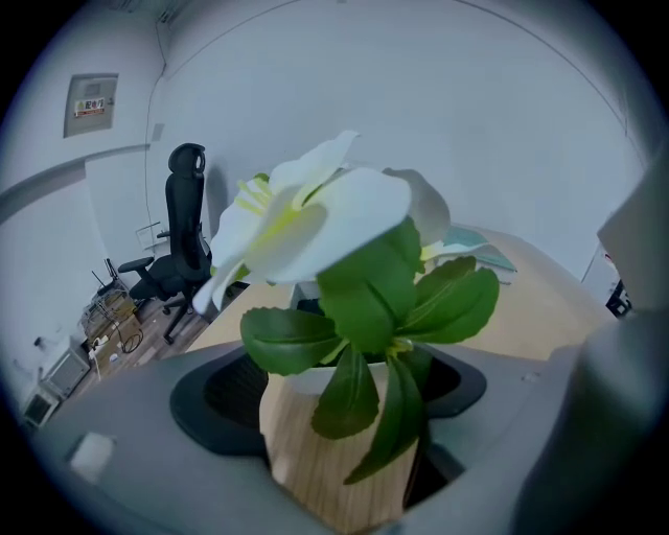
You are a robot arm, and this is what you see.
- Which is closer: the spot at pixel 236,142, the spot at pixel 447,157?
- The spot at pixel 447,157.
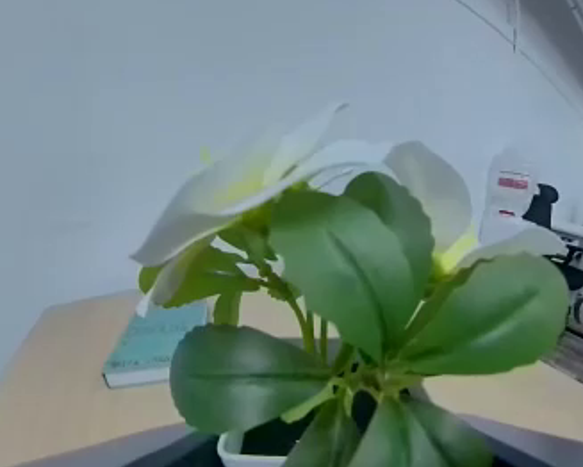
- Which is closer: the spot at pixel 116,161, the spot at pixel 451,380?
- The spot at pixel 451,380.
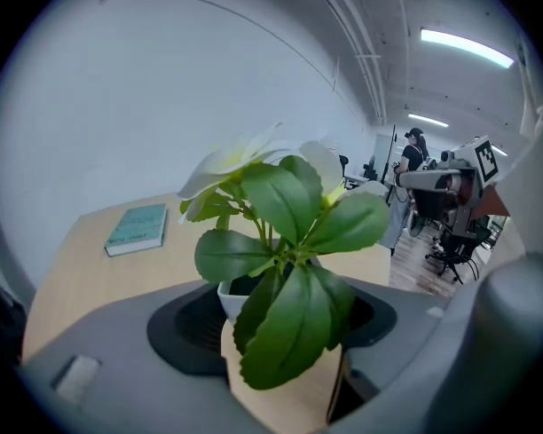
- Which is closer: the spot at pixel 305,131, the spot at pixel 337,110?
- The spot at pixel 305,131.
